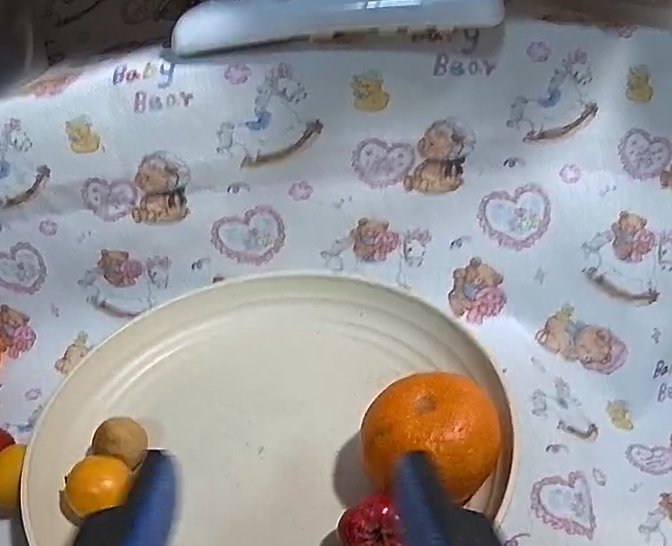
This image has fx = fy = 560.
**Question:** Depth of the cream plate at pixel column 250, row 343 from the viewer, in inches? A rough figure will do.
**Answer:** The depth is 11 inches.

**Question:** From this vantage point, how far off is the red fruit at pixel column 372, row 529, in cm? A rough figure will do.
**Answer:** Its depth is about 16 centimeters.

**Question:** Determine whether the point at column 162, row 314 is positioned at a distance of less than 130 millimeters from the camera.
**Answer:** no

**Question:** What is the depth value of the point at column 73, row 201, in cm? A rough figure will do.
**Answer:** Close to 26 centimeters.

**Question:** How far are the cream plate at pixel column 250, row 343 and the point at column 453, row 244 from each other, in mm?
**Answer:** Somewhere around 113 millimeters.

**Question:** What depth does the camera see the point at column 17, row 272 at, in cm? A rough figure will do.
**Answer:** The point at column 17, row 272 sits about 28 centimeters away.

